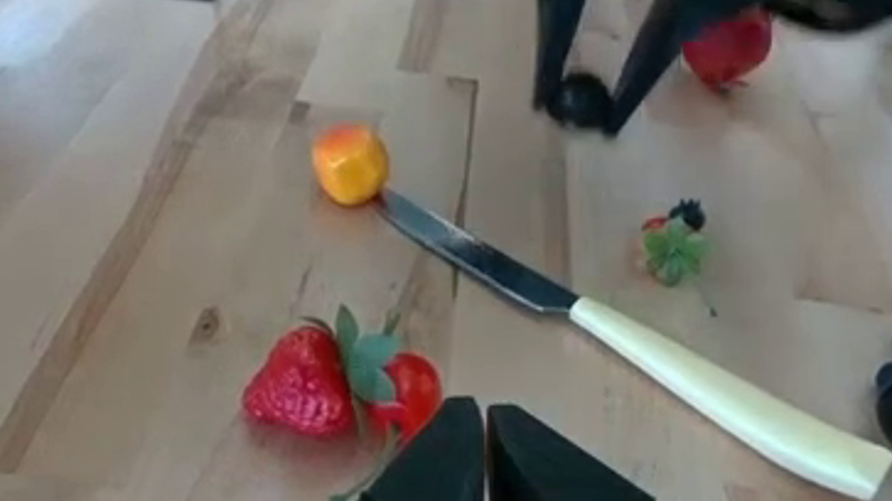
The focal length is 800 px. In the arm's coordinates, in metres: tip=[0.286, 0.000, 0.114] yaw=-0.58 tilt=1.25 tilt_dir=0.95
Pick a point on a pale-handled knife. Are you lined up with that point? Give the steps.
Pale-handled knife: at (701, 367)
Spot straight below the gripper: below the picture
Error right in the picture ≈ 0.094 m
Error up in the picture ≈ 0.117 m
Picture right, in the arm's axes = (cos(yaw), sin(yaw)) = (cos(-0.58), sin(-0.58)) = (0.836, -0.548)
Picture up, in the arm's axes = (-sin(yaw), cos(yaw)) = (0.548, 0.836)
Move = error right · picture right + error up · picture up = 0.094 · (0.836, -0.548) + 0.117 · (0.548, 0.836) = (0.143, 0.046) m
New position = tip + move = (0.286, 0.000) + (0.143, 0.046) = (0.429, 0.046) m
Length of the move = √(0.143² + 0.046²) = 0.150 m
Lined up (within 0.02 m)? 0.150 ≥ 0.02, so no
